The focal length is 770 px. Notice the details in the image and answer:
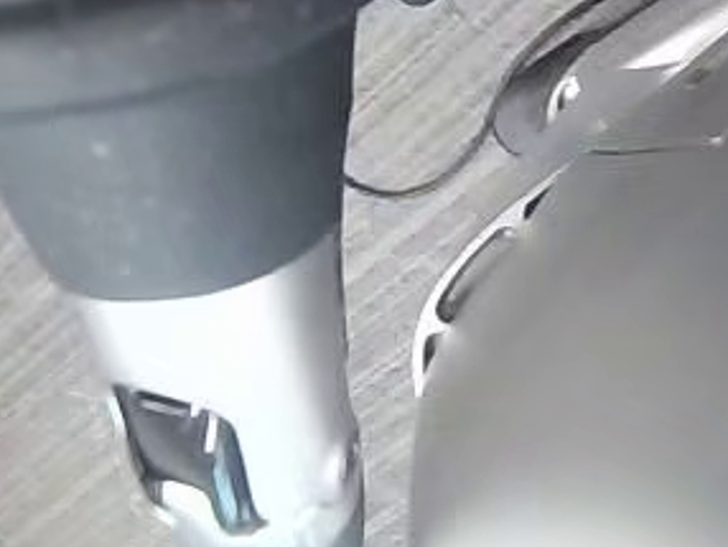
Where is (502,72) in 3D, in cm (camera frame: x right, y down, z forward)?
(10.5, -15.3, 58.3)

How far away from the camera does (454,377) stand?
152mm

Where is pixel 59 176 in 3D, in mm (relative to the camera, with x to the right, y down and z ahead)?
(-21, -7, 54)

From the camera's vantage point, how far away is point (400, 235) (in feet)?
2.006

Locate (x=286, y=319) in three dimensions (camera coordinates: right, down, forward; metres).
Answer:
(-0.006, 0.004, 0.062)

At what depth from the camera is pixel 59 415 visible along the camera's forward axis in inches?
27.49

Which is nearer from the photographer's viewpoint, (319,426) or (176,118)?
(176,118)

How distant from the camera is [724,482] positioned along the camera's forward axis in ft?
0.248

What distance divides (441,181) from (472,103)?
2.55 inches

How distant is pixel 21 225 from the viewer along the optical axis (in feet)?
0.203

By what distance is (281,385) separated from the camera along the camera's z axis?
65mm

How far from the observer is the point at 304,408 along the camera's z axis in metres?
0.089

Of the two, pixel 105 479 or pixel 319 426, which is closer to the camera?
pixel 319 426

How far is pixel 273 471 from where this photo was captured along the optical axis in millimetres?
97

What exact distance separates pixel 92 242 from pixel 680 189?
3.58 inches

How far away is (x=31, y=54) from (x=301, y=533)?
78mm

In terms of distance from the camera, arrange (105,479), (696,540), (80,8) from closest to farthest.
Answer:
1. (80,8)
2. (696,540)
3. (105,479)

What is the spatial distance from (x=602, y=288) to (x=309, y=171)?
0.098 m

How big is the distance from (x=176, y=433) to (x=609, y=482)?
2.66 inches

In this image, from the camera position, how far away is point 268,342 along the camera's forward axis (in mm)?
63

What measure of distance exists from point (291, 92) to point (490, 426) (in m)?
0.096

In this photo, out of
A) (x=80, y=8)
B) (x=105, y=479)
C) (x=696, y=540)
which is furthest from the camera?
(x=105, y=479)

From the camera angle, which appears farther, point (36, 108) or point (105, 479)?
point (105, 479)
